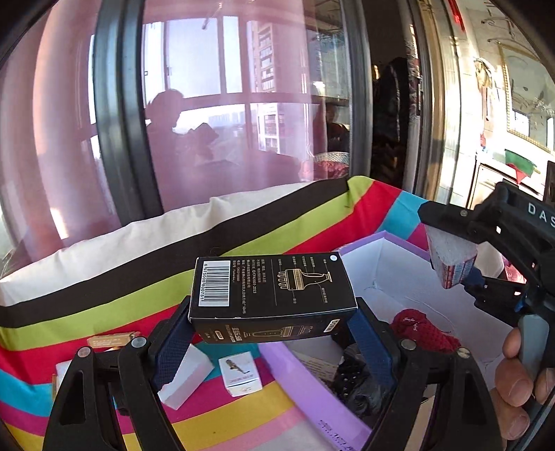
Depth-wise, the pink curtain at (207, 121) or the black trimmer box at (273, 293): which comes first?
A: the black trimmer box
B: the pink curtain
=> A
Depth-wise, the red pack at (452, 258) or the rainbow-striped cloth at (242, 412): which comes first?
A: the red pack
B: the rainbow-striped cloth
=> A
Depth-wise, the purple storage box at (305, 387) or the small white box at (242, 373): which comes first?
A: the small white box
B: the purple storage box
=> B
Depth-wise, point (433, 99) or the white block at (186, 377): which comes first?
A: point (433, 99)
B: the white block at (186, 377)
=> B
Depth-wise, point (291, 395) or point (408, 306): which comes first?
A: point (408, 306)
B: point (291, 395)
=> B
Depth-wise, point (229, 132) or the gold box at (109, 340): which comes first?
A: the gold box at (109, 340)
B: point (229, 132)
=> A
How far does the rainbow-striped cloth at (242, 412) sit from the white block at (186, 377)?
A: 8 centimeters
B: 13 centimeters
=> A
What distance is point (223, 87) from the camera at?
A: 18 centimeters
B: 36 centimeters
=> B
